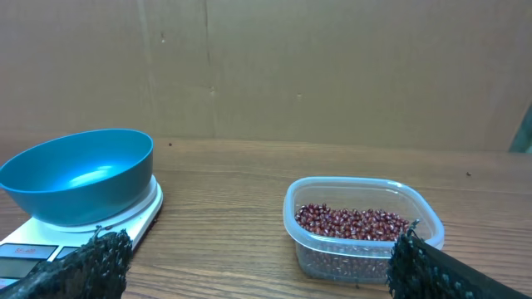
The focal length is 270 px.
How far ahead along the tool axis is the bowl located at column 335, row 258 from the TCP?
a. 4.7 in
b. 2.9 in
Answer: a. 4.7 in
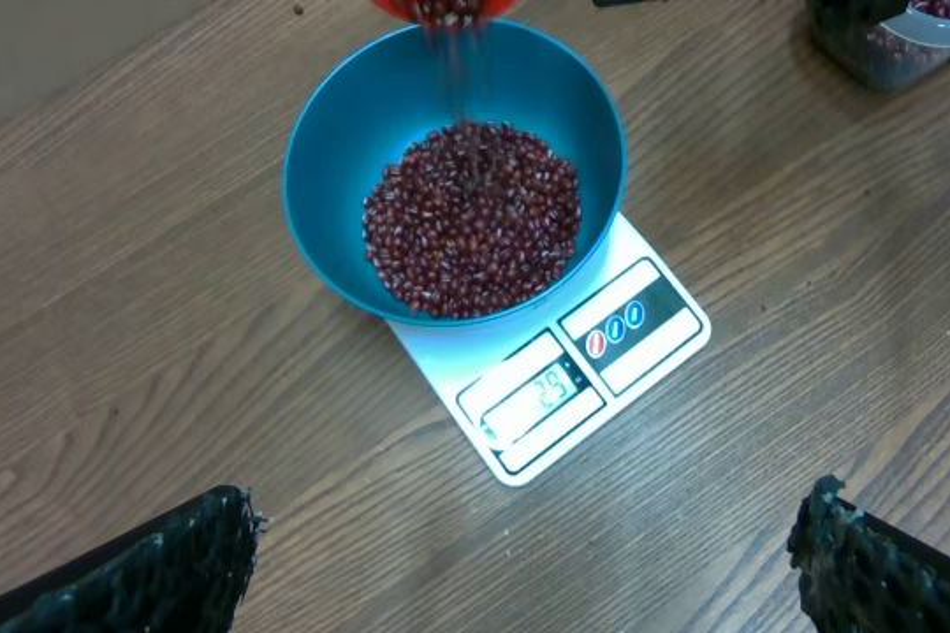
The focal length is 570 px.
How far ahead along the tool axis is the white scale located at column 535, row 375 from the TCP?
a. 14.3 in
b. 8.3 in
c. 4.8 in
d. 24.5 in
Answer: b. 8.3 in
